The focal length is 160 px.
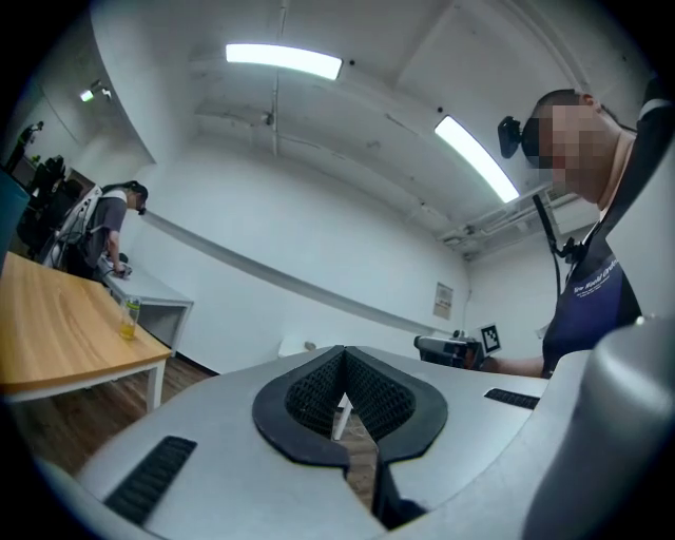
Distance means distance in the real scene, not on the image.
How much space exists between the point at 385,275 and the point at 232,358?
2.42 metres

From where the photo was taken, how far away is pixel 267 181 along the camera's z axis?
6.993 ft

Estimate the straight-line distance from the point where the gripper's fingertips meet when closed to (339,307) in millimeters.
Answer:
2182

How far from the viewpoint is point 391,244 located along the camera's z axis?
8.390 feet

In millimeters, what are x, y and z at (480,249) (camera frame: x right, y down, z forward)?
(2952, -435, 2807)

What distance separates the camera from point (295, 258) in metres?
2.03

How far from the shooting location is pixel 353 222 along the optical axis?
2.42m

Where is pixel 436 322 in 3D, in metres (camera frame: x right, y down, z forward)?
(1.652, 0.939, 2.537)

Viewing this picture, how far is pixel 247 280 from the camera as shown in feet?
6.34

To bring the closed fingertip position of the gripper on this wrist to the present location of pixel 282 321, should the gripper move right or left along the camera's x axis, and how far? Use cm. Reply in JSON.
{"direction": "left", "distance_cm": 80.5}

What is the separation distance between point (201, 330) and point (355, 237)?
2.51 metres

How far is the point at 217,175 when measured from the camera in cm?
190.1

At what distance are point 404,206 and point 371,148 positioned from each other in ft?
3.71

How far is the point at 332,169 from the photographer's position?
236.7cm

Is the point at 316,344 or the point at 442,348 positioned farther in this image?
the point at 316,344

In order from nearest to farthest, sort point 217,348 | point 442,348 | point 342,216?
point 442,348 < point 217,348 < point 342,216

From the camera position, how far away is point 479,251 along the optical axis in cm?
287.7

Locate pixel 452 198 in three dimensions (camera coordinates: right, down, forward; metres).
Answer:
(1.897, -1.226, 2.313)

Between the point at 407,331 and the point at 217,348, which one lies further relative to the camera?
the point at 407,331

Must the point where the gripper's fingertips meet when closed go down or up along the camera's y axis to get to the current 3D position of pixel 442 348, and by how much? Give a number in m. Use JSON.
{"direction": "down", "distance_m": 0.124}

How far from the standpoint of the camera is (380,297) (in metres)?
2.29

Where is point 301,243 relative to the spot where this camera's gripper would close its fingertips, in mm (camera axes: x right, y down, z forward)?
(-575, -412, 1989)

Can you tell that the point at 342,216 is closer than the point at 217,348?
No

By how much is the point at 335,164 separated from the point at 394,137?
3.179 feet

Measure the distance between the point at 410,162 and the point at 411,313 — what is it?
93.07 inches

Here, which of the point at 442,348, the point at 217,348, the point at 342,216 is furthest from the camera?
the point at 342,216

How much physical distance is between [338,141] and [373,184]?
0.88 m
